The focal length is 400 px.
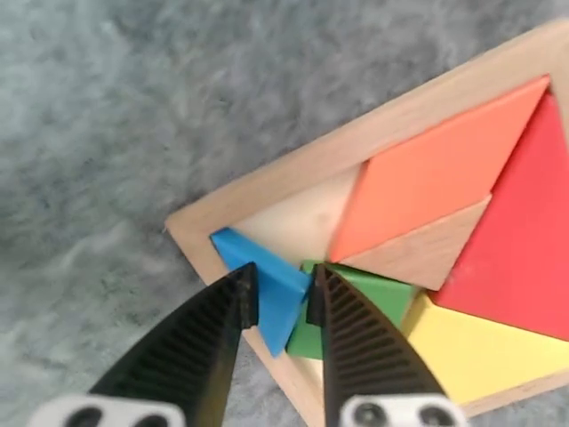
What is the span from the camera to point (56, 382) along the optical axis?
0.152 meters

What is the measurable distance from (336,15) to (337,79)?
0.016 meters

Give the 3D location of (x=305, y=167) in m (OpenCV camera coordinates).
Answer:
(0.003, -0.013, 0.115)

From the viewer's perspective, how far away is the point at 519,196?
116 millimetres

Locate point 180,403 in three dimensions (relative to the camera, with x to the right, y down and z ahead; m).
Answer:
(-0.021, 0.036, 0.077)

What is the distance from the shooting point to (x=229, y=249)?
0.124 m

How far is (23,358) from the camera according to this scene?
0.147 m

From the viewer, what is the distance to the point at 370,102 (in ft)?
0.370

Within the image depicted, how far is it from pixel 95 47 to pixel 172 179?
40mm

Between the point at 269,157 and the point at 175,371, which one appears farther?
the point at 269,157

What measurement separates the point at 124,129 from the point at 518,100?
108 mm

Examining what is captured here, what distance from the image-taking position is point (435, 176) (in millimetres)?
115

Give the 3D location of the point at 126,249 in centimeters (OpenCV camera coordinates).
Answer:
(-5.4, 1.1, 13.0)

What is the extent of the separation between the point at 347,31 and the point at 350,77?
0.038 feet

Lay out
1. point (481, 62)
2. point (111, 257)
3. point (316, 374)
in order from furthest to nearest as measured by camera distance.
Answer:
point (316, 374) > point (111, 257) > point (481, 62)

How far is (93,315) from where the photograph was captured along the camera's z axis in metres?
0.140

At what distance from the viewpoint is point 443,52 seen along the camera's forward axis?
4.24 inches

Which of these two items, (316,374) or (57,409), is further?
(316,374)

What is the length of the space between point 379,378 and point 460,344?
0.070 meters

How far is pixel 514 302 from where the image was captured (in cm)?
13.1

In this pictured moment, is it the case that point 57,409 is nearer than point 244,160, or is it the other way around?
point 57,409

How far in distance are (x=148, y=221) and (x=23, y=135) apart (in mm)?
41

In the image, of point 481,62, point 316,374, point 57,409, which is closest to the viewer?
point 57,409
